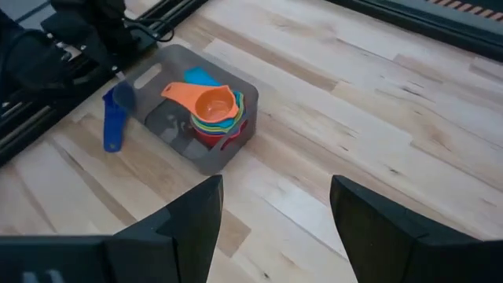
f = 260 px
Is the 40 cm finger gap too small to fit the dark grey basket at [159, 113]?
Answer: No.
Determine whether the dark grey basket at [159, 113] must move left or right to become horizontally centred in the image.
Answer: right
